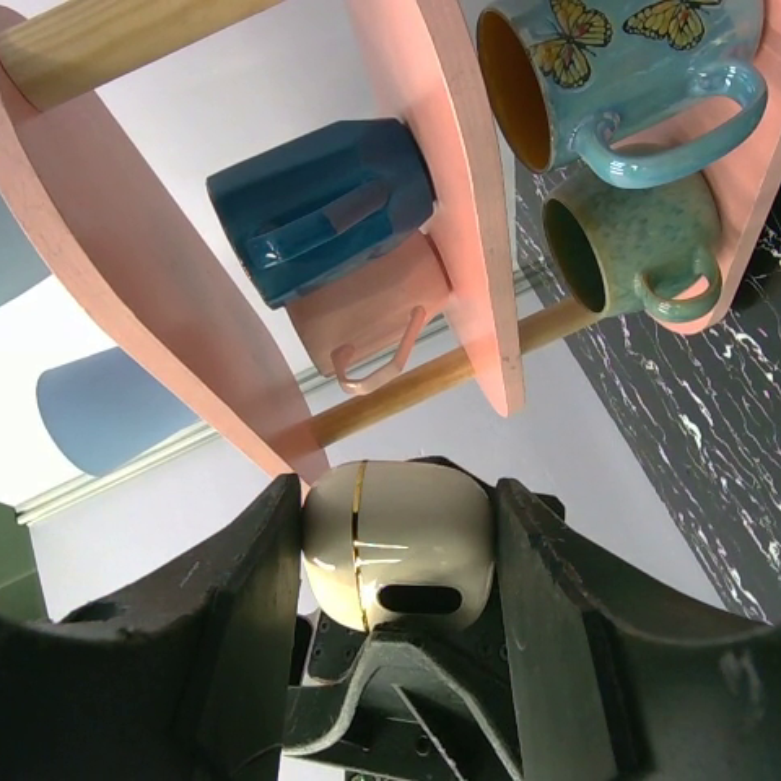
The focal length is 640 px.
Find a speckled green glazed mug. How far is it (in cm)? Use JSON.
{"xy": [632, 248], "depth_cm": 38.6}
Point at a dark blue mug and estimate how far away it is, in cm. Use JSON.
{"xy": [331, 199], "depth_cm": 33.0}
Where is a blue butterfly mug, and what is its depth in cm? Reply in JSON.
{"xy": [581, 74], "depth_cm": 28.3}
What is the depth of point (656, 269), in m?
0.39
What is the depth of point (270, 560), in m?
0.10
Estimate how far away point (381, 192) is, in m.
0.33
